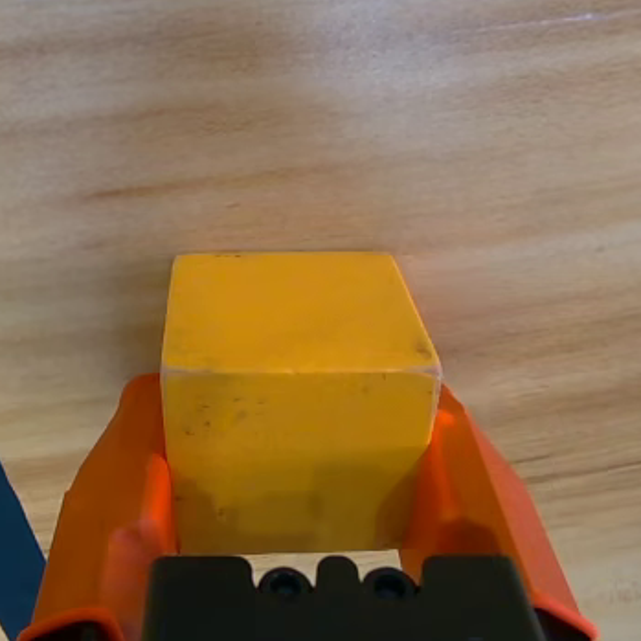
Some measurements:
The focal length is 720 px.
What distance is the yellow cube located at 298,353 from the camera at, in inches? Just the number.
4.3

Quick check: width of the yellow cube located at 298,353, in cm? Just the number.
4.2

